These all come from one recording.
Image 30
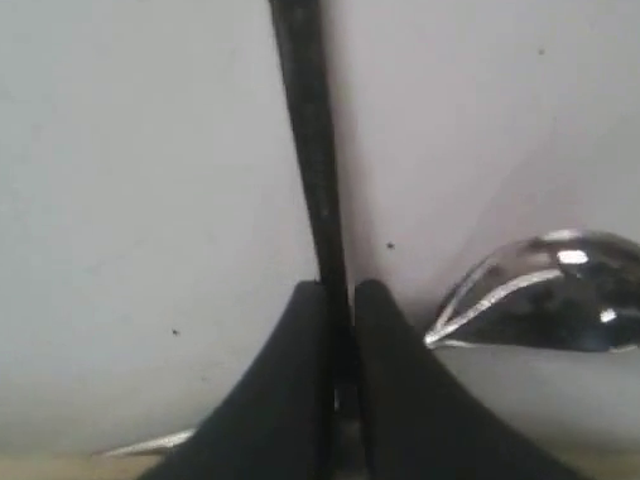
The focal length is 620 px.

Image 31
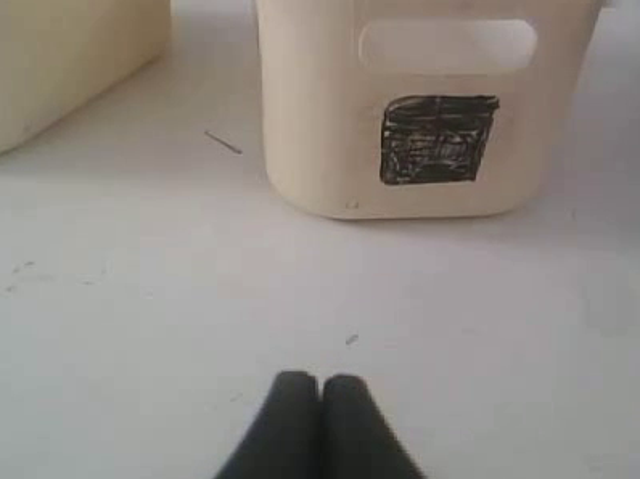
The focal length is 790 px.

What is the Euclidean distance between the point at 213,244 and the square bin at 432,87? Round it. ~15 centimetres
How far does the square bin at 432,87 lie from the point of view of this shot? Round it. ~37 centimetres
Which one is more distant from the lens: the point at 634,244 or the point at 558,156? the point at 558,156
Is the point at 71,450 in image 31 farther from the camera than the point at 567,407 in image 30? yes
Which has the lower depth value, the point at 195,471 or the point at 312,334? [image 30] the point at 195,471
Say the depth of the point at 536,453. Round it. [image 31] ~32 centimetres
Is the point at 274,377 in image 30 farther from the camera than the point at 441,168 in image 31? no
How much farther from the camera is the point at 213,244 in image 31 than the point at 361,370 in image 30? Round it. 34 centimetres
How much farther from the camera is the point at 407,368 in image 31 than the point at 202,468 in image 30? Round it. 29 centimetres
